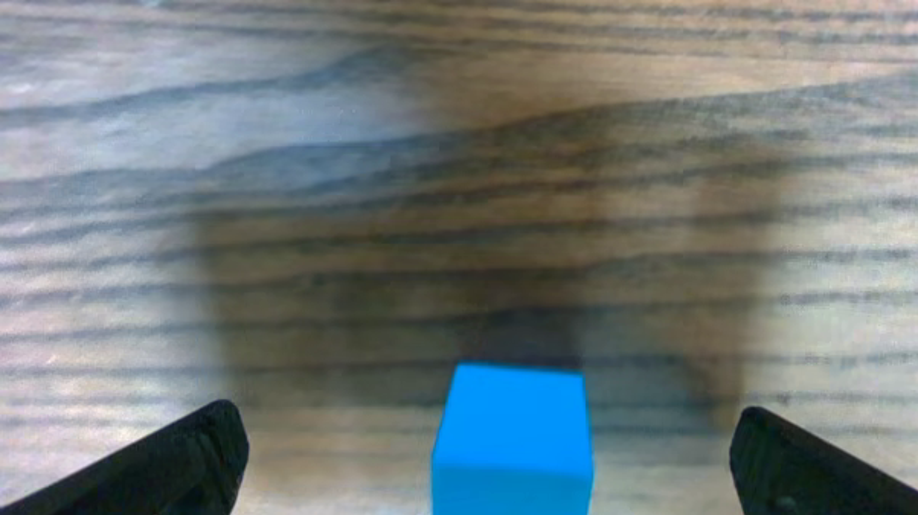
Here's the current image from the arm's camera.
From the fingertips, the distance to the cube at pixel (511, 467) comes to 1 inch.
